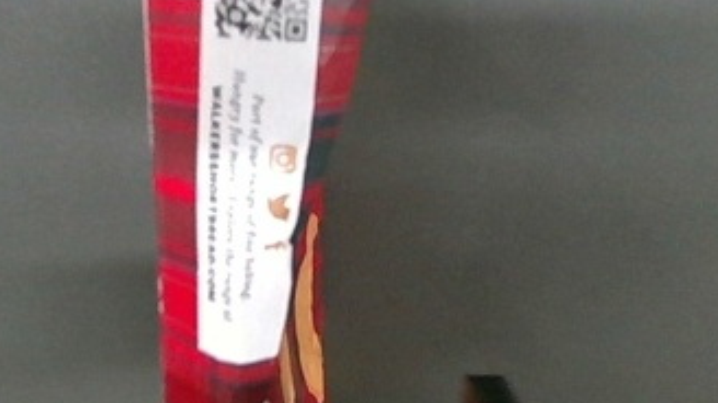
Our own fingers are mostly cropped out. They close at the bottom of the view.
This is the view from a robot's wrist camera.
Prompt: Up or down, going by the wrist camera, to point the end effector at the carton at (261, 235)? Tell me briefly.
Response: Up in the wrist-cam view.

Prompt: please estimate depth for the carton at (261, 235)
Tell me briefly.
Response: Close to 0.140 meters.

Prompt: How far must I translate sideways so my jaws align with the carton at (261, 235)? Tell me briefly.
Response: For the carton at (261, 235): 0.009 meters right.

